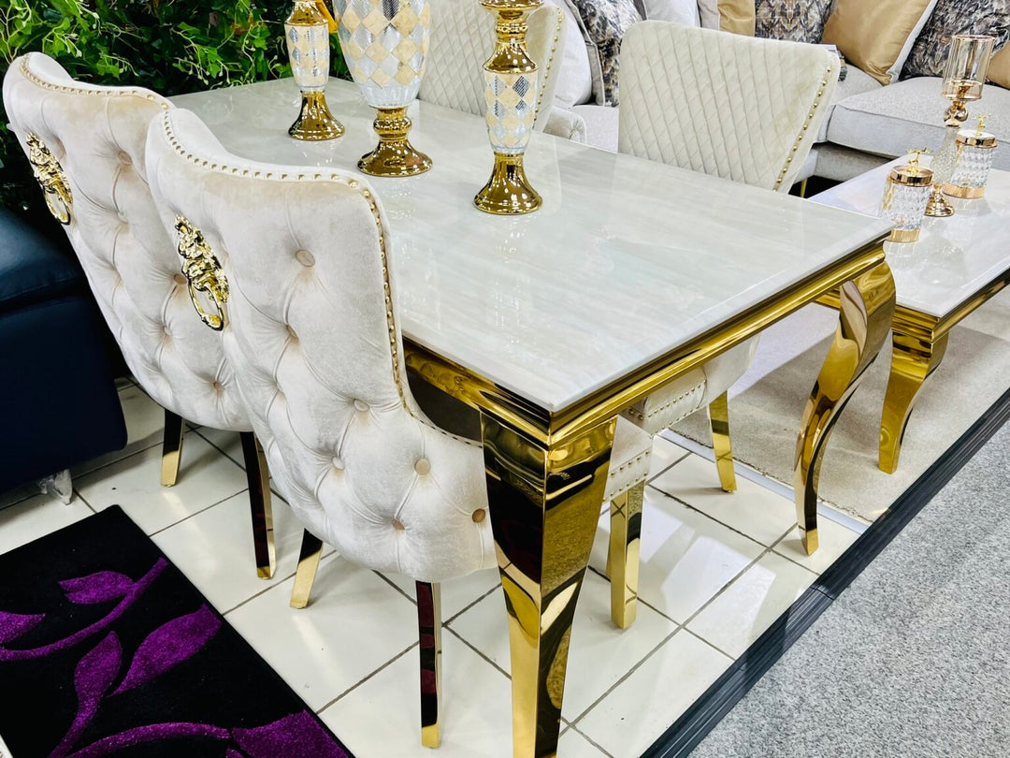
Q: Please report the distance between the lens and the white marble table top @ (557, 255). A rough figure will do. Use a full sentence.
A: Along the camera's viewing axis, the white marble table top @ (557, 255) is 206 cm out.
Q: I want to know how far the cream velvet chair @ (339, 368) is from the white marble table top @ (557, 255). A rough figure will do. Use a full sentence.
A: A straight line from the cream velvet chair @ (339, 368) to the white marble table top @ (557, 255) would be 42 cm long.
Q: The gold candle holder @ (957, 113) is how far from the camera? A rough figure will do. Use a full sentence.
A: In this image, the depth of the gold candle holder @ (957, 113) is roughly 314 cm.
